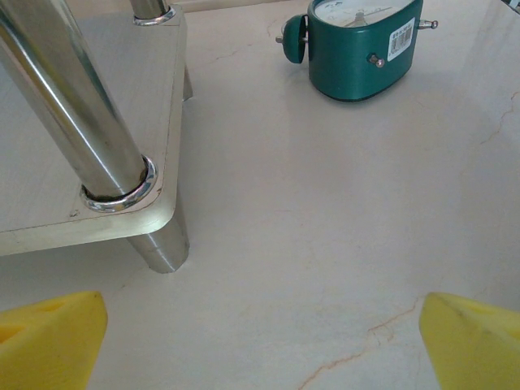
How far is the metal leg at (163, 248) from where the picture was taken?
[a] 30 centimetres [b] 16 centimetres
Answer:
b
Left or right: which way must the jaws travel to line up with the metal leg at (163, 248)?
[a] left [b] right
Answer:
a
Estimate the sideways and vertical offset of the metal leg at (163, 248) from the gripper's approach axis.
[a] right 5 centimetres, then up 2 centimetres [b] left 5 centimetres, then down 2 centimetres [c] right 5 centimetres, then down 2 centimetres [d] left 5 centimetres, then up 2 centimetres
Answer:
b
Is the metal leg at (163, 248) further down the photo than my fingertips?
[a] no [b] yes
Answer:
a
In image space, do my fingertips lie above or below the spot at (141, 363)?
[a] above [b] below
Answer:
a
